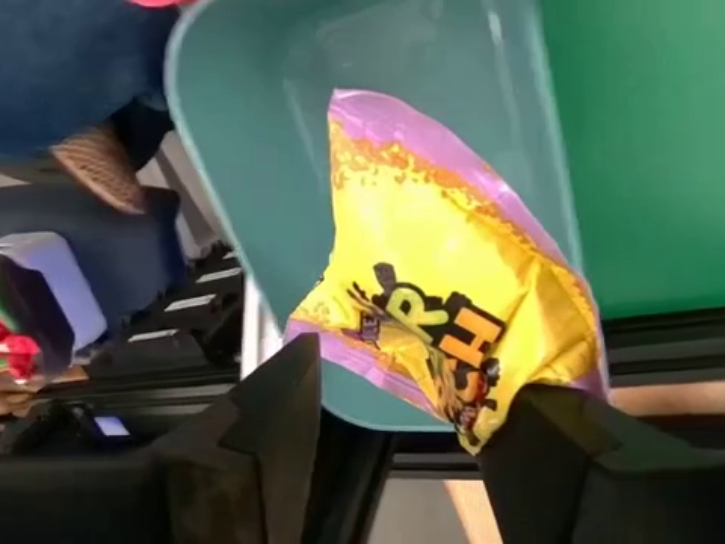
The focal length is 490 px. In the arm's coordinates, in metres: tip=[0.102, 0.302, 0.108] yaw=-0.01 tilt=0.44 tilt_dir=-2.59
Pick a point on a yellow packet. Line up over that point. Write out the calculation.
Yellow packet: pixel (449, 310)
Going straight down, the gripper lands at: (395, 352)
Offset right in the image ~ 0.011 m
Offset up in the image ~ 0.019 m
Image right, in the arm's axes = (cos(yaw), sin(yaw)) = (cos(-0.01), sin(-0.01)) = (1.000, -0.010)
Image up, in the arm's axes = (-sin(yaw), cos(yaw)) = (0.010, 1.000)
Move = offset right * image right + offset up * image up = 0.011 * (1.000, -0.010) + 0.019 * (0.010, 1.000) = (0.011, 0.019) m
New position = tip + move = (0.102, 0.302) + (0.011, 0.019) = (0.113, 0.321) m
Length of the move = sqrt(0.011**2 + 0.019**2) = 0.022 m
Lined up before moving (within 0.02 m)? 0.022 >= 0.02, so no
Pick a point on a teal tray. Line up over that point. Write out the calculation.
Teal tray: pixel (265, 53)
Going straight down, the gripper lands at: (395, 352)
Offset right in the image ~ -0.082 m
Offset up in the image ~ 0.041 m
Image right, in the arm's axes = (cos(yaw), sin(yaw)) = (cos(-0.01), sin(-0.01)) = (1.000, -0.010)
Image up, in the arm's axes = (-sin(yaw), cos(yaw)) = (0.010, 1.000)
Move = offset right * image right + offset up * image up = -0.082 * (1.000, -0.010) + 0.041 * (0.010, 1.000) = (-0.082, 0.042) m
New position = tip + move = (0.102, 0.302) + (-0.082, 0.042) = (0.020, 0.344) m
Length of the move = sqrt((-0.082)**2 + 0.042**2) = 0.092 m
Lined up before moving (within 0.02 m)? 0.092 >= 0.02, so no
